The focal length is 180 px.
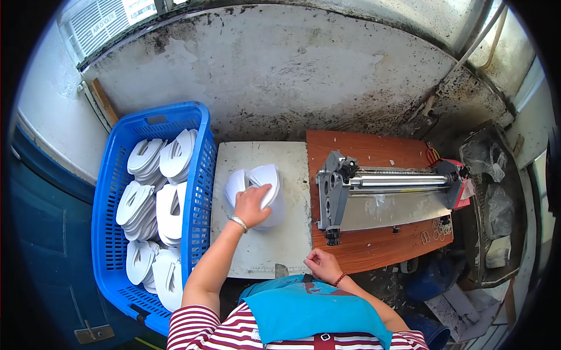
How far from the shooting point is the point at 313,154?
2.414 ft

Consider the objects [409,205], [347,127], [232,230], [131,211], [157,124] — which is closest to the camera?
[232,230]

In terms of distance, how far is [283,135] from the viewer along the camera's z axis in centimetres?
98.3

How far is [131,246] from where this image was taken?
57.7 centimetres

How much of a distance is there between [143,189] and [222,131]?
0.505 meters

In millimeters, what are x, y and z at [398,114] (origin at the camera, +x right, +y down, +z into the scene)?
(603, -307, 797)

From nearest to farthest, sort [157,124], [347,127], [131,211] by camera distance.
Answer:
[131,211]
[157,124]
[347,127]

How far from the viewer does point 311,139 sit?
0.764 metres

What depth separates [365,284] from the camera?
1164 millimetres

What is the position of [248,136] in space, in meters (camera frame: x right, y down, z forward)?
(-0.213, -0.194, 0.974)

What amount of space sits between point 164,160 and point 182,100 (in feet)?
0.896

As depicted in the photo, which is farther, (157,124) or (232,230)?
(157,124)

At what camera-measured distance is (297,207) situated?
2.147 feet

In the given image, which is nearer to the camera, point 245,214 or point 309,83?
point 245,214

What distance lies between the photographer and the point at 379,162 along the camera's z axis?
746 millimetres

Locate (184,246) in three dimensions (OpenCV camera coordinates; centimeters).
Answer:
(-26.8, 19.8, 38.9)

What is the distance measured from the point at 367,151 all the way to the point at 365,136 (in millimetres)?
80

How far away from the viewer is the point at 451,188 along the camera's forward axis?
0.468 meters

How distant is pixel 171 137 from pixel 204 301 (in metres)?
0.706

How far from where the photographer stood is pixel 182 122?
2.024ft

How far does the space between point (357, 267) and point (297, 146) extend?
1.808ft

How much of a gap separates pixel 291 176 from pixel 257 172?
13.9 cm

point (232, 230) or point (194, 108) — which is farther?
point (194, 108)
